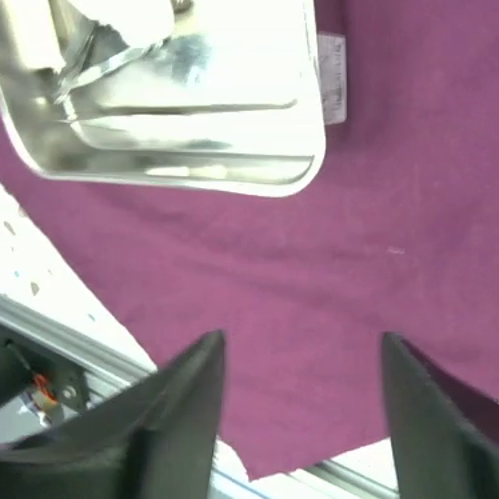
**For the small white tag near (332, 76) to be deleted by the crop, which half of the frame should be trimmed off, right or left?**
Right

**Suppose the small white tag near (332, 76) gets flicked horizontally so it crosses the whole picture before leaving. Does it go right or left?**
Left

